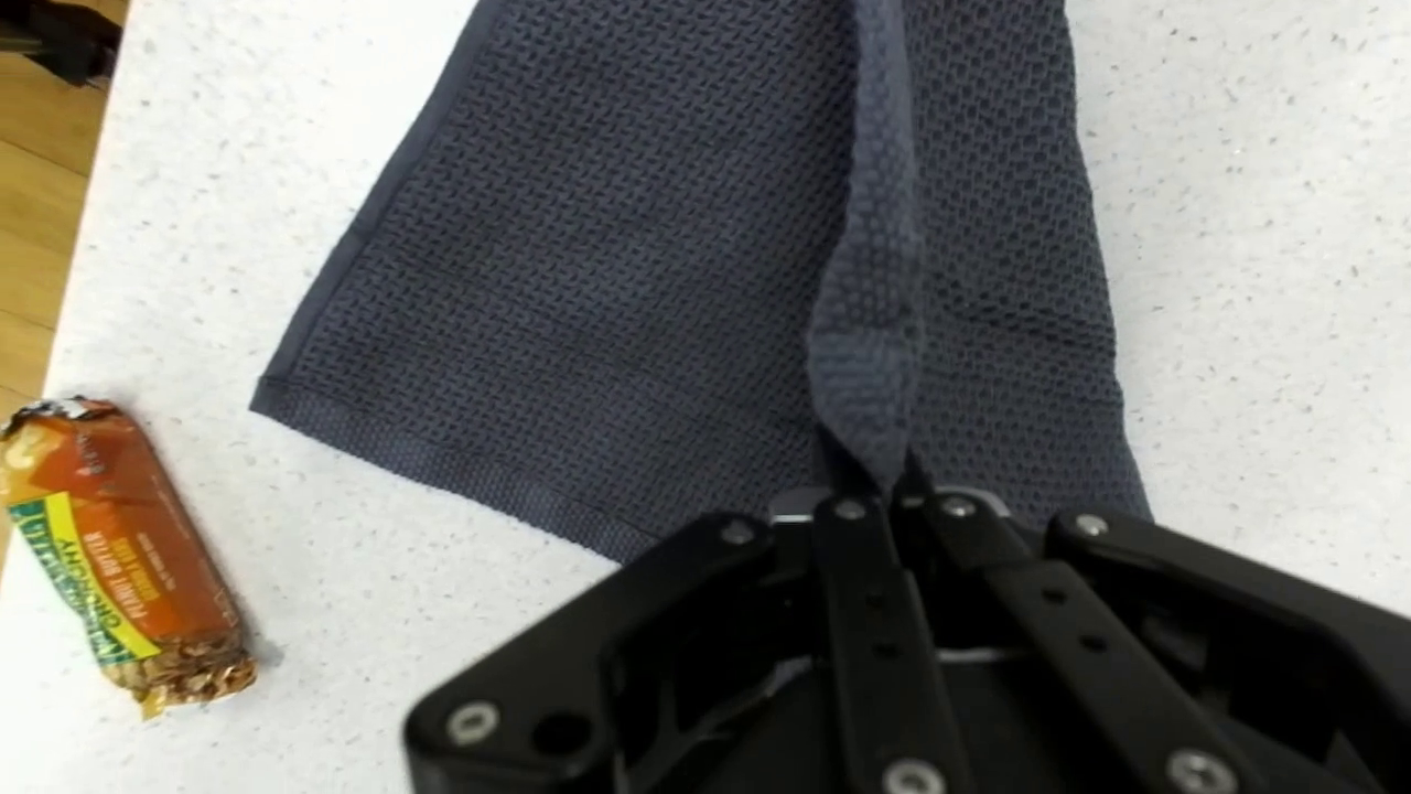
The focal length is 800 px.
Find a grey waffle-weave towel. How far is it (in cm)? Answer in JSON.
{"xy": [722, 229], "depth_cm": 26.5}
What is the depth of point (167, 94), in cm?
24.4
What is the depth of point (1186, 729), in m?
0.075
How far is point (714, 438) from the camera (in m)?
0.292
